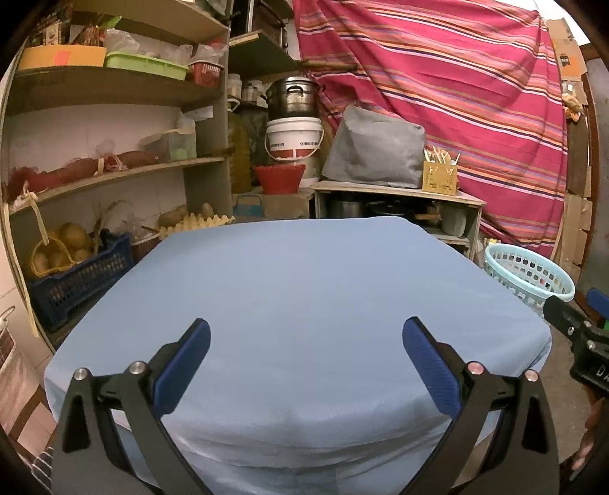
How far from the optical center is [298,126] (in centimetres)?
105.2

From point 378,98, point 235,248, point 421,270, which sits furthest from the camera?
point 378,98

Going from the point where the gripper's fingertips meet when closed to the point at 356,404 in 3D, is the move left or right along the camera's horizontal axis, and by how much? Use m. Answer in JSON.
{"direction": "right", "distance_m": 0.044}

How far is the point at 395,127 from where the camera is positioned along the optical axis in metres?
0.880

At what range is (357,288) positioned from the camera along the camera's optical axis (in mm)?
345

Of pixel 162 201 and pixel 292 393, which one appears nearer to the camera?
pixel 292 393

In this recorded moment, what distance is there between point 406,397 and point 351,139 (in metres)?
1.054

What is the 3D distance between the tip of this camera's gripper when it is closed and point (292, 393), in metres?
0.107

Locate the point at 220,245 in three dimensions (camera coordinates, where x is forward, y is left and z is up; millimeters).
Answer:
(531, 200, 12)

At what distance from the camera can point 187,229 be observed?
0.849 meters

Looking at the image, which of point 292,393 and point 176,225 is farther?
point 176,225

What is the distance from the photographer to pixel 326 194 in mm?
1083

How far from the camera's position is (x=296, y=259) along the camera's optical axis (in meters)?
0.447

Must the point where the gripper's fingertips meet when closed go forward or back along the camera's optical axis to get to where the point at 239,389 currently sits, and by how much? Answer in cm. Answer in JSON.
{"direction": "forward", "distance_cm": 5.3}

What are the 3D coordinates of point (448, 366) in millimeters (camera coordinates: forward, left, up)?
(68, -54, -44)

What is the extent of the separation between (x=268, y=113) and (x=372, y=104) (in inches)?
22.34

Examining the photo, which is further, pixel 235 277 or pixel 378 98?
pixel 378 98

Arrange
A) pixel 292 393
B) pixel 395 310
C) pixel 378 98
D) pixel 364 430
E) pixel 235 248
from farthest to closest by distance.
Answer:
pixel 378 98 → pixel 235 248 → pixel 395 310 → pixel 292 393 → pixel 364 430

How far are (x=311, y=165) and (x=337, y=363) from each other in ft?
3.604

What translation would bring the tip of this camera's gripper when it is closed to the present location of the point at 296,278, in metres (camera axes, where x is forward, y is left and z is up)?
(0.250, 0.013, -0.012)

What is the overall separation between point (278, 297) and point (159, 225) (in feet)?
2.636

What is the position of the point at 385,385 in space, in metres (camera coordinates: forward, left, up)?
(0.181, -0.074, -0.126)

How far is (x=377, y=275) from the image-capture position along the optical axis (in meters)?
0.377

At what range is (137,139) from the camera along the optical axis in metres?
0.671

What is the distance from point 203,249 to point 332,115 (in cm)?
113.9

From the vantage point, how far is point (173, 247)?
0.531 meters

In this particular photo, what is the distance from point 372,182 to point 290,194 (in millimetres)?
385
